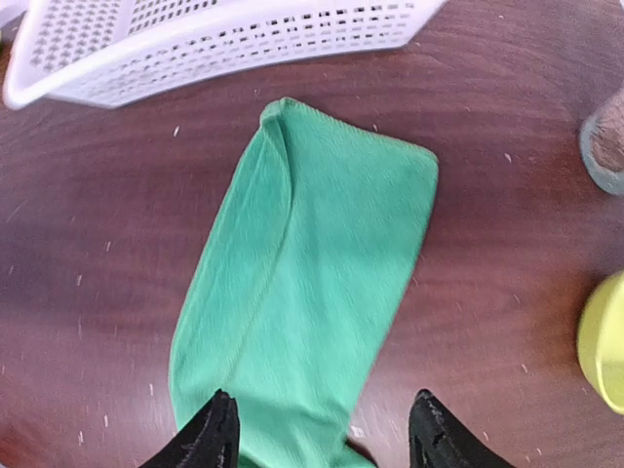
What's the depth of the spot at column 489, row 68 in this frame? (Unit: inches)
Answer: 9.1 inches
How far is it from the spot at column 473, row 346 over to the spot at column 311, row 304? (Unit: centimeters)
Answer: 12.1 centimeters
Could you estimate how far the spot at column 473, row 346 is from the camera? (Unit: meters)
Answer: 0.209 meters
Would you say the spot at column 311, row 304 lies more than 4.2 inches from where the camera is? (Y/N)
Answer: Y
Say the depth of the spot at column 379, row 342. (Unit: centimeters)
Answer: 21.4 centimeters
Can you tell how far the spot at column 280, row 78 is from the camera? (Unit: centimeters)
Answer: 24.6 centimeters
